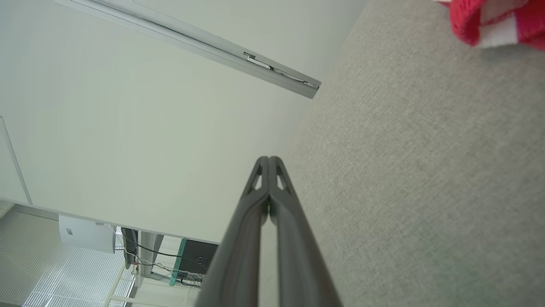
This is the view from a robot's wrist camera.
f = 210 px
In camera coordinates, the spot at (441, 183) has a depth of 13 cm.
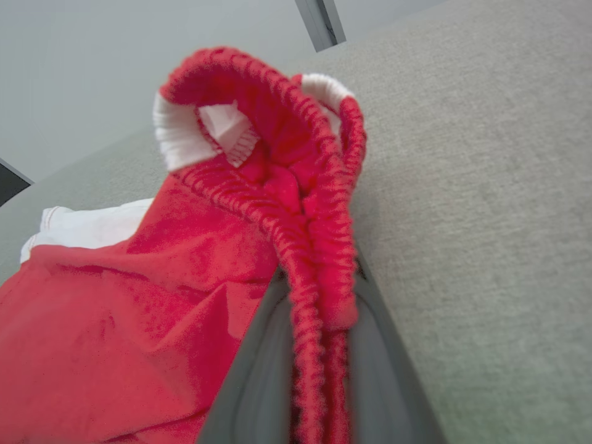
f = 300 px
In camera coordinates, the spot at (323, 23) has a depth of 55 cm.
